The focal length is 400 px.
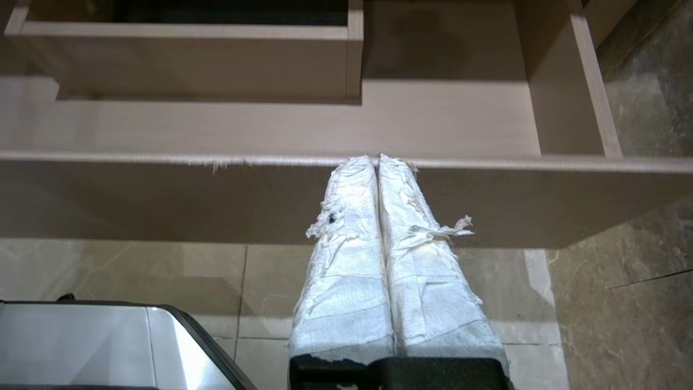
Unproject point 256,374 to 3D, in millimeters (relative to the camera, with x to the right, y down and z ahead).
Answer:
(-152, 302, 655)

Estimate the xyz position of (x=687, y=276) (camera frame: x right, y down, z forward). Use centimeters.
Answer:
(38.7, 9.3, 44.7)

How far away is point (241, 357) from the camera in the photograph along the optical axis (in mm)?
664

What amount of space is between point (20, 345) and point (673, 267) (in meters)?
0.767

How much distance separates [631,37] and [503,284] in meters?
0.430

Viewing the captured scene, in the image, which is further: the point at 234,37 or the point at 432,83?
the point at 432,83

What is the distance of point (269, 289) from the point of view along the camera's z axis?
703 mm

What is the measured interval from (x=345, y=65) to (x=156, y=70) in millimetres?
248

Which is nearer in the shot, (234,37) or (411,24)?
(234,37)

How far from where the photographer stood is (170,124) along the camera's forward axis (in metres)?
0.539

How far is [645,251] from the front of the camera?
1.663 feet

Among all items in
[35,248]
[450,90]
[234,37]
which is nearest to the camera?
[234,37]

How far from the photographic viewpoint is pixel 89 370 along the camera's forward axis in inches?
17.01

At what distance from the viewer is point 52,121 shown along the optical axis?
0.537m

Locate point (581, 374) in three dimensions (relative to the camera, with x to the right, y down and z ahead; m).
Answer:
(0.379, 0.290, 0.635)

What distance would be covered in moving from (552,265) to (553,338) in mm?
128

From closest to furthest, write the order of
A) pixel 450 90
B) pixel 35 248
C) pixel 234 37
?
pixel 234 37 → pixel 450 90 → pixel 35 248

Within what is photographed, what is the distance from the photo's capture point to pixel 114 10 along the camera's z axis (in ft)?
2.054

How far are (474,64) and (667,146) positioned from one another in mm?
264

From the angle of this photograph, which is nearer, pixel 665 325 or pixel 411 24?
pixel 665 325

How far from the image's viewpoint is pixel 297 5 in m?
0.666

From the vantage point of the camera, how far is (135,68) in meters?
0.500

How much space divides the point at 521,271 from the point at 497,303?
0.077m
